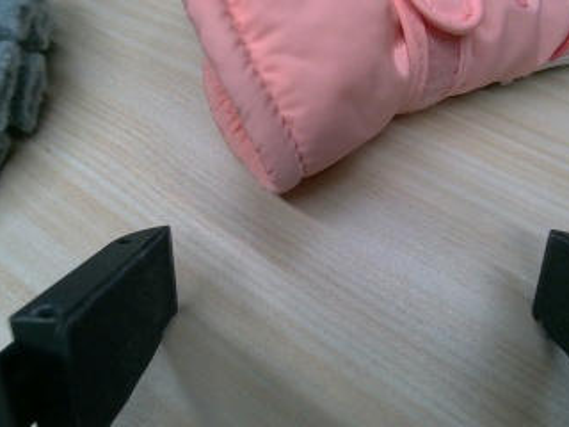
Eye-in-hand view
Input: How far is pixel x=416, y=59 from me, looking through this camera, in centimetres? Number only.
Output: 9.5
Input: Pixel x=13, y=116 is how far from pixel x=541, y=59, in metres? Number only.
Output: 0.168
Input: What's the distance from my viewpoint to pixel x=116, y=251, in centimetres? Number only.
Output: 7.4
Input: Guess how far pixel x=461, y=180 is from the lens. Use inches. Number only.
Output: 4.5
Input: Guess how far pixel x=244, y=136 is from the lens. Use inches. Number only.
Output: 4.6
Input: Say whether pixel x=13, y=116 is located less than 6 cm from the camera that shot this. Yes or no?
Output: No
